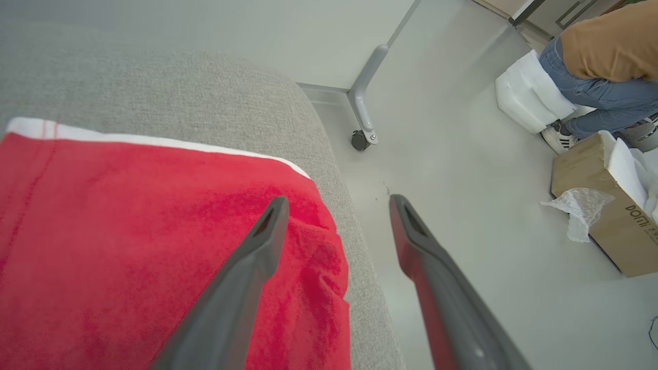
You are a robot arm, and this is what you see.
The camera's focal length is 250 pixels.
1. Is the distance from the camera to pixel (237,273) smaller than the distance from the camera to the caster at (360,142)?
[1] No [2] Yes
[2]
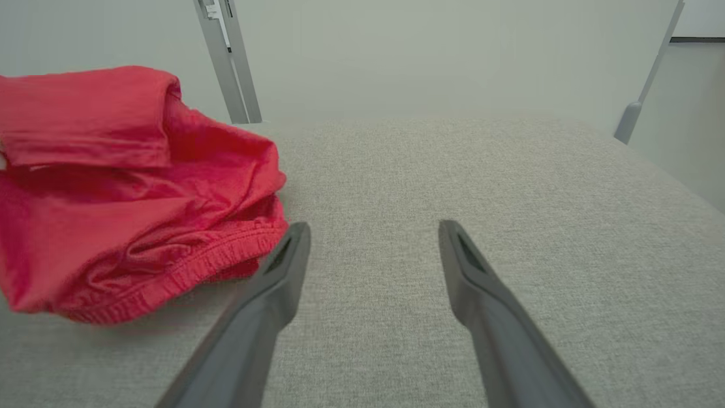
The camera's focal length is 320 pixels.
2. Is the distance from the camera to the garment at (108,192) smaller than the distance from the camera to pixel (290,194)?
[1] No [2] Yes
[2]
